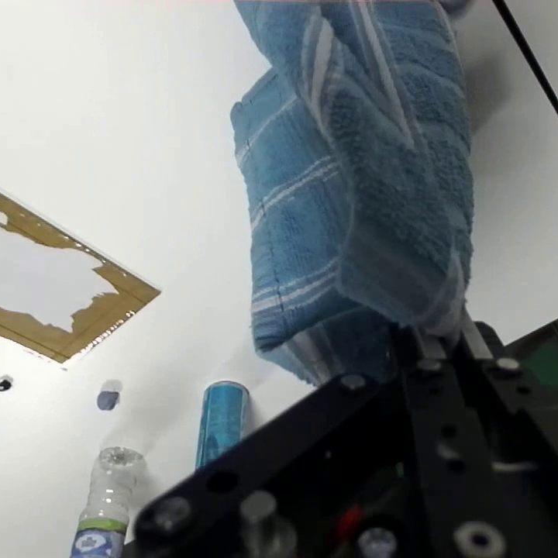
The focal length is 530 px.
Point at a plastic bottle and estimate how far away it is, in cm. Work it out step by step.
Location: (119, 466)
Opposite edges: (87, 499), (127, 510)
Size in the image = sqrt((127 - 87)^2 + (510 - 499)^2) = 41 px
Actual size: about 6.3 cm
Distance from the camera = focal length * actual size / size in the image = 530 * 6.3 / 41 = 81.4 cm
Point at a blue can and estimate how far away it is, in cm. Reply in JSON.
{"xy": [226, 394], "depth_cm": 76.9}
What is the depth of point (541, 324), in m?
0.755
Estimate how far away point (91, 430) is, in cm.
84.1
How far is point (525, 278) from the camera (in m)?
0.692
